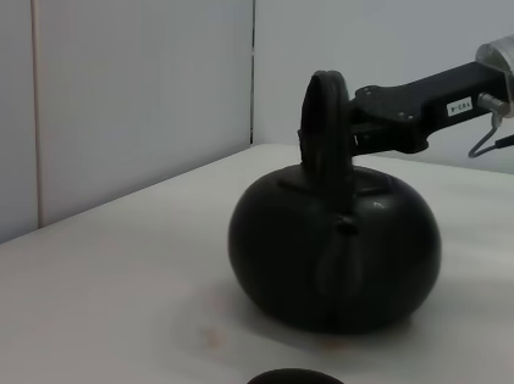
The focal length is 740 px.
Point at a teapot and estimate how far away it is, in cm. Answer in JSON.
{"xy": [335, 240], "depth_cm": 41.2}
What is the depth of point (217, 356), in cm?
42.4
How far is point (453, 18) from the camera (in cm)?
83.4
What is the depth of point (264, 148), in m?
0.953
